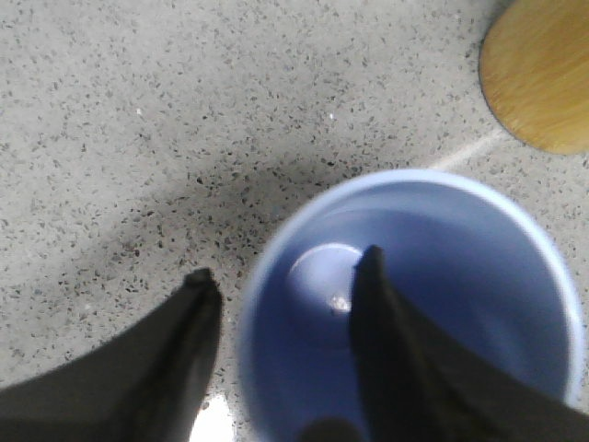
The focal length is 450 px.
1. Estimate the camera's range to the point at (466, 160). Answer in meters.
Roughly 0.216 m from the viewpoint.
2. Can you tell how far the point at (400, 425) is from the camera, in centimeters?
About 8.7 cm from the camera.
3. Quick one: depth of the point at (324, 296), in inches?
About 7.9 in.
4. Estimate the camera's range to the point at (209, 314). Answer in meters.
I'd say 0.108 m.
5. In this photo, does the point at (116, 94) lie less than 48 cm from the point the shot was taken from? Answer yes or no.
Yes.
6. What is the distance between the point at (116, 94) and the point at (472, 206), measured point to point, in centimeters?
About 16.7 cm.
